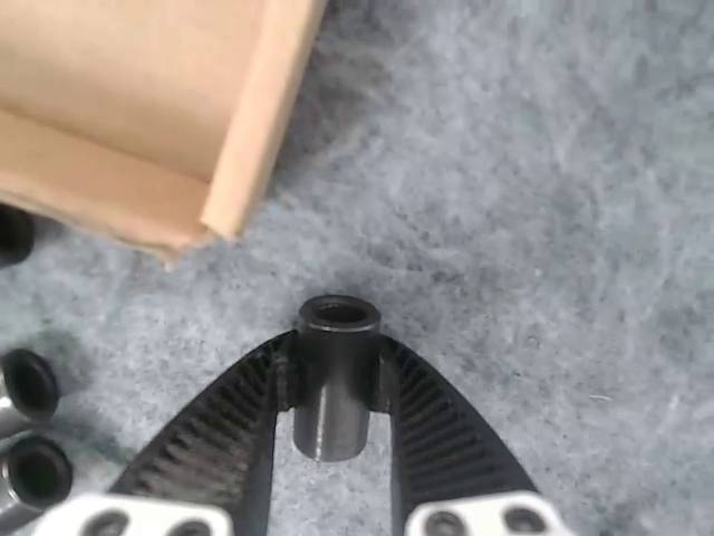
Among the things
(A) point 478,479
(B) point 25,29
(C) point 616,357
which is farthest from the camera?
(C) point 616,357

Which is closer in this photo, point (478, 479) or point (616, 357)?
point (478, 479)

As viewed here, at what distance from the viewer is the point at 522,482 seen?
0.083 m

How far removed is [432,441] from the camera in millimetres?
91

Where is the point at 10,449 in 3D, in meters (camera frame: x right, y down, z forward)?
(-0.081, 0.041, 0.114)

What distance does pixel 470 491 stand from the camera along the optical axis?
8.1 centimetres

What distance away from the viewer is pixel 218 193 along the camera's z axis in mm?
70

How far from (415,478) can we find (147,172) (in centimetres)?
7.7

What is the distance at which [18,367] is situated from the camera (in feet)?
0.372

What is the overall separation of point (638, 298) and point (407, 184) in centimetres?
6.4

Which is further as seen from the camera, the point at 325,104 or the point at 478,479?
the point at 325,104

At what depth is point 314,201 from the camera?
11.6 cm

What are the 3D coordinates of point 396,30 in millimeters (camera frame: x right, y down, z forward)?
(6, -52, 110)

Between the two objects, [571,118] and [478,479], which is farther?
[571,118]

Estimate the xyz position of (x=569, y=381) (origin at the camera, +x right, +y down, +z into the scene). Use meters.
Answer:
(0.051, 0.029, 0.129)

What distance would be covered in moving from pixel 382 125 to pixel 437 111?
0.013 meters

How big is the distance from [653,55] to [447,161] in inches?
2.03

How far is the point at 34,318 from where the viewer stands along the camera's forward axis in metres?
0.119

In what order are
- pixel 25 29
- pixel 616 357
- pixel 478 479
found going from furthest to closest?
pixel 616 357
pixel 25 29
pixel 478 479

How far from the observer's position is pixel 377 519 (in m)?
0.136

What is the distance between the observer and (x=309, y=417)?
11.4 cm

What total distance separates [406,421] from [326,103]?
7.0 centimetres

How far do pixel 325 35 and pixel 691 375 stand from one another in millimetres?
123
